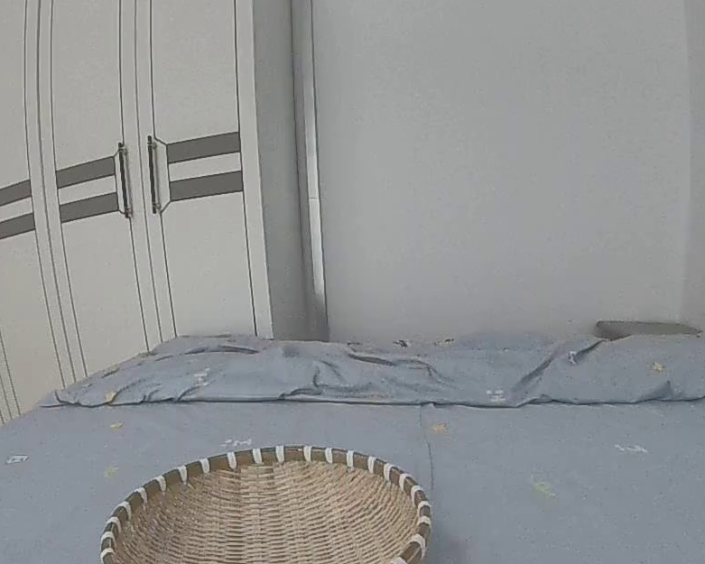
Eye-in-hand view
- which nearer the spot at pixel 610,238 vs the spot at pixel 79,371: the spot at pixel 79,371
- depth at the spot at pixel 279,73: 171 centimeters
- estimated 3D distance, the spot at pixel 93,270 to the spot at pixel 279,73: 94 centimeters
- the spot at pixel 635,53 vs the spot at pixel 93,270 nearer: the spot at pixel 93,270
